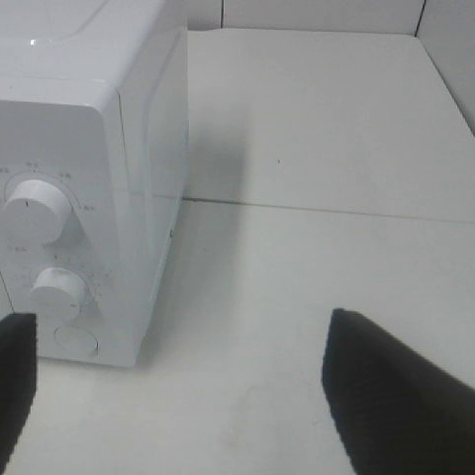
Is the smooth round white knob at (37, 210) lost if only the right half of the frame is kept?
Yes.
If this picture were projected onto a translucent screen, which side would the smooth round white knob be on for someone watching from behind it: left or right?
Right.
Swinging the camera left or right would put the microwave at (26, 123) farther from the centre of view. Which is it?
Right.
